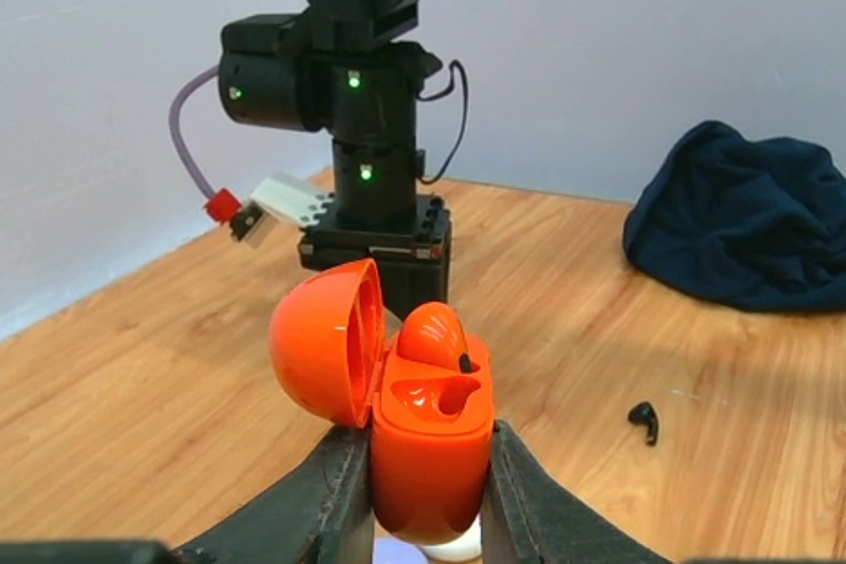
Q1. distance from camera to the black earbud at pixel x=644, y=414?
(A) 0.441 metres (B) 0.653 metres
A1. (A)

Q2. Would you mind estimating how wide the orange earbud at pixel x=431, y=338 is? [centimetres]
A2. 1.2 centimetres

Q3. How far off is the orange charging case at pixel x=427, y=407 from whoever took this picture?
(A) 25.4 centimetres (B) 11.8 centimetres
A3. (B)

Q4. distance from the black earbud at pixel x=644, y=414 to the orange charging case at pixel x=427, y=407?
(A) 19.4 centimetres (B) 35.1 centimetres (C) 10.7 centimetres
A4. (B)

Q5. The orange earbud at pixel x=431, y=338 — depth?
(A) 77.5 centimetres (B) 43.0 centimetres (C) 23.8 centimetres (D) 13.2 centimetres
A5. (D)

